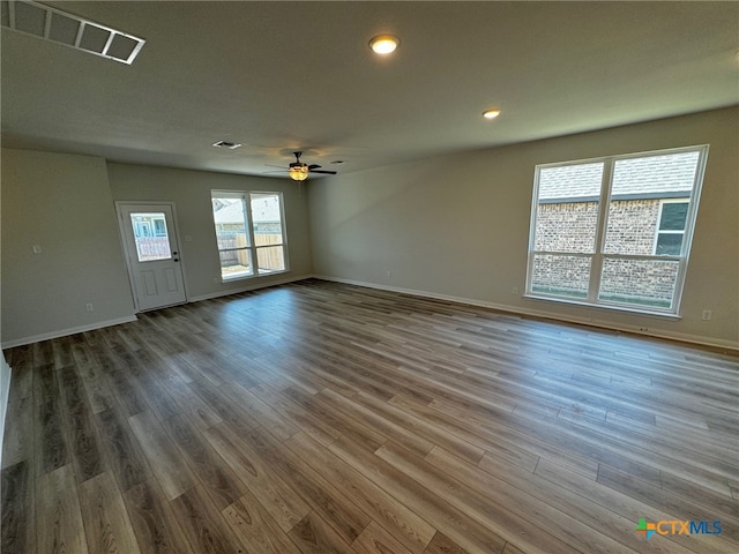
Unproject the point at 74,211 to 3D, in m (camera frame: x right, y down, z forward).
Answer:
(-4.36, -0.96, 4.20)

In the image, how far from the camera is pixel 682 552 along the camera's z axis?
133 cm

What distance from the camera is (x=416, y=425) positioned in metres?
2.20

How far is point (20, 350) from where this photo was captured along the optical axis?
374 centimetres

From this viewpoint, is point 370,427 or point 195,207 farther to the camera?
point 195,207

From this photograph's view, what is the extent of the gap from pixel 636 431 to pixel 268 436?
2.71 metres

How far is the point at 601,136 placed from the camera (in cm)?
374

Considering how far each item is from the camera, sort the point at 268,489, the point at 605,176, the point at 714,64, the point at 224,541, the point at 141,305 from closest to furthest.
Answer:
the point at 224,541 → the point at 268,489 → the point at 714,64 → the point at 605,176 → the point at 141,305

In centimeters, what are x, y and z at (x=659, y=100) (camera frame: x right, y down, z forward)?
(283, -172, 277)

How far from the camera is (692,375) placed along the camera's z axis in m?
2.75

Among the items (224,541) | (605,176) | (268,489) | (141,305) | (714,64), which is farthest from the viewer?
(141,305)

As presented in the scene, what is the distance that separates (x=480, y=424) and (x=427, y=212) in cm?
411

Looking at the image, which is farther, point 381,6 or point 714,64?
point 714,64

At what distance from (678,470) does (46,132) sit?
20.5ft

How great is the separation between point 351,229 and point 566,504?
6.10 metres

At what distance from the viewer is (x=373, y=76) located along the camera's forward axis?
2.17 m

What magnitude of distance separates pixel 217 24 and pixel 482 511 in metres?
3.01

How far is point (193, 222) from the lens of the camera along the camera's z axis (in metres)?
5.83

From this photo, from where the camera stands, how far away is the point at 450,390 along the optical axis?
2619 millimetres

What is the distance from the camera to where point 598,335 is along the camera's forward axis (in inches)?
146

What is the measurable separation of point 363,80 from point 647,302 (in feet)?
14.5

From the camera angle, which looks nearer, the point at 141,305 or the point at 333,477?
the point at 333,477

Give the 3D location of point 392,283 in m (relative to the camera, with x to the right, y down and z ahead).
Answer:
(0.51, 0.14, 6.41)
